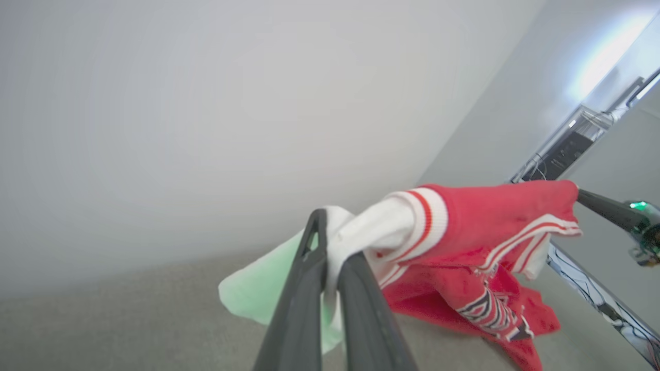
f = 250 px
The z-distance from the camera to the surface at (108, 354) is 18.2 centimetres.
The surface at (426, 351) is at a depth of 28.0 centimetres.
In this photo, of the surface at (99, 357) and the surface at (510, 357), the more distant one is the surface at (510, 357).
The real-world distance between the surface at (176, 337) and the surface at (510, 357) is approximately 37.8 centimetres.
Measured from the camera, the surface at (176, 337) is 20.8 centimetres away.
